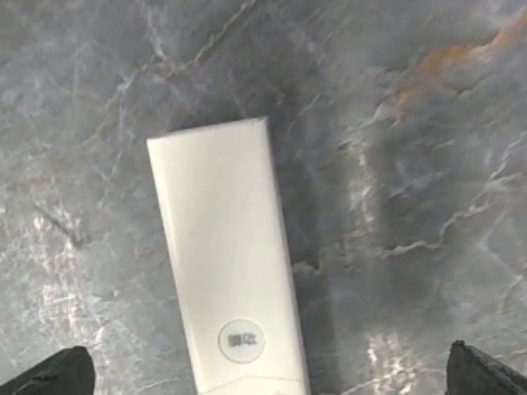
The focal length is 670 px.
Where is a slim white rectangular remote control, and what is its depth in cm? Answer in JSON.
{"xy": [210, 160], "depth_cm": 16.1}
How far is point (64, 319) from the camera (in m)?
0.199
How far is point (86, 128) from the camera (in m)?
0.184
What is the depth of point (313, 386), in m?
0.204
